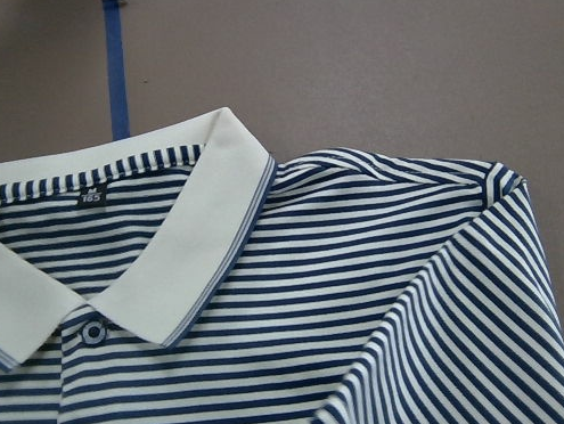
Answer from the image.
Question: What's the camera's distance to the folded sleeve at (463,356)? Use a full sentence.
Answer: In this image, the depth of the folded sleeve at (463,356) is roughly 22.6 cm.

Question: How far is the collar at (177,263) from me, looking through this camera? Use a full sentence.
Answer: The collar at (177,263) lies at roughly 25.1 cm from the camera.

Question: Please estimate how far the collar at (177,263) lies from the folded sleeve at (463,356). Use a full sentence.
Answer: The distance separating the collar at (177,263) and the folded sleeve at (463,356) is roughly 13.3 cm.

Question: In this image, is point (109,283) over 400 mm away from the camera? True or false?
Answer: False.

